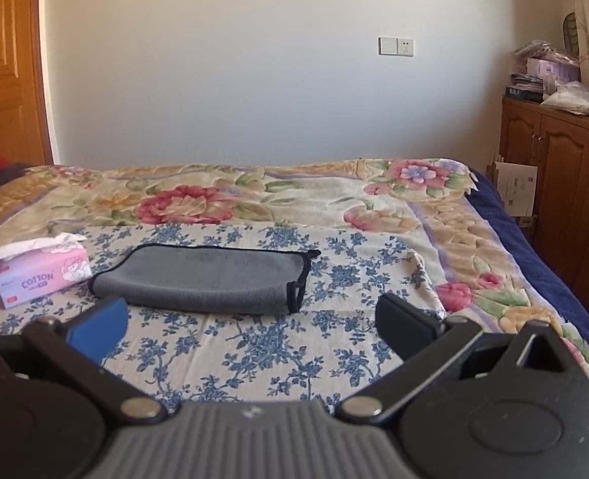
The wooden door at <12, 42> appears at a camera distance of 133.2 centimetres.
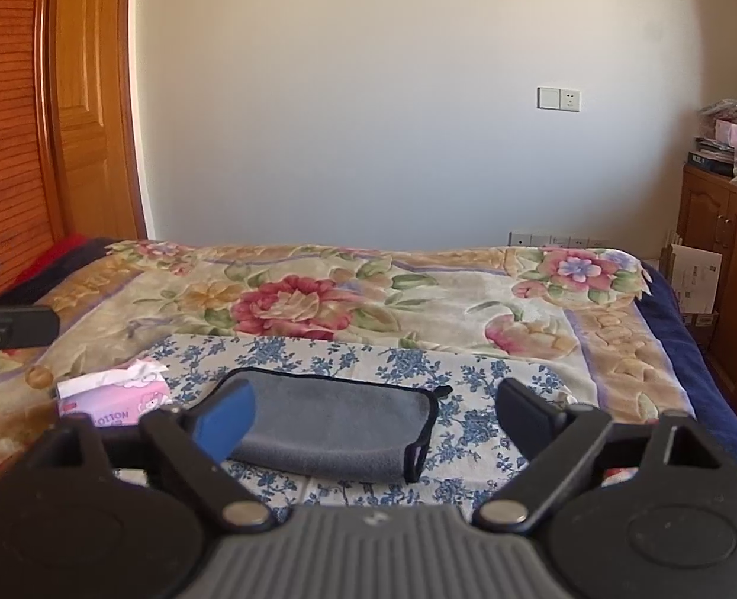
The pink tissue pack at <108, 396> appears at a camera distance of 45.7 centimetres.
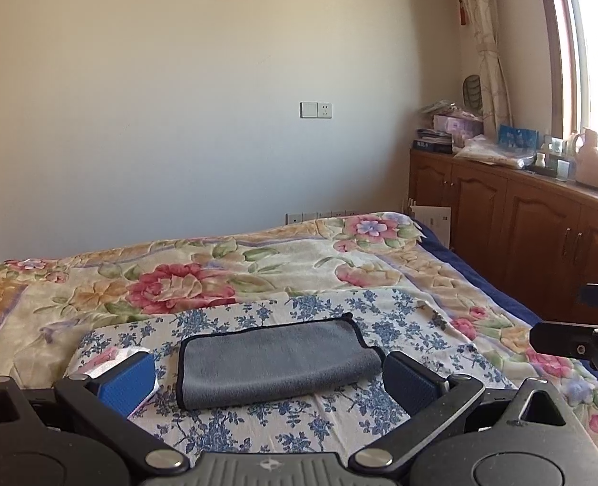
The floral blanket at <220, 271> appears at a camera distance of 87.9 centimetres.
